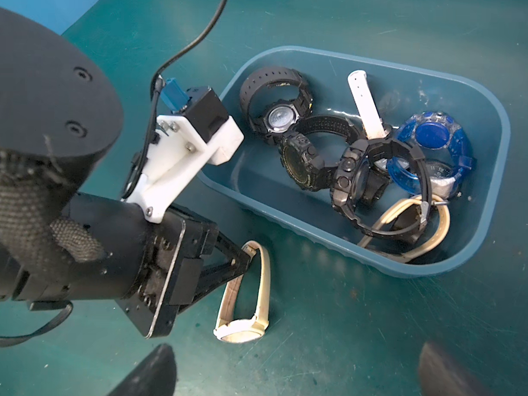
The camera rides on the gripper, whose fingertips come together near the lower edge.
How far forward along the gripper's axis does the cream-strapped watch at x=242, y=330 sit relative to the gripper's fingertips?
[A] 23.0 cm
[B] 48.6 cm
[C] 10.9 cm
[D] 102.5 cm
C
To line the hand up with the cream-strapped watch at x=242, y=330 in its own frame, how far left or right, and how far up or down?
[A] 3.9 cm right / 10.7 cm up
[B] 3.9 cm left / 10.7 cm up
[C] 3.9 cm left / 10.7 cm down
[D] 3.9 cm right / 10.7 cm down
C
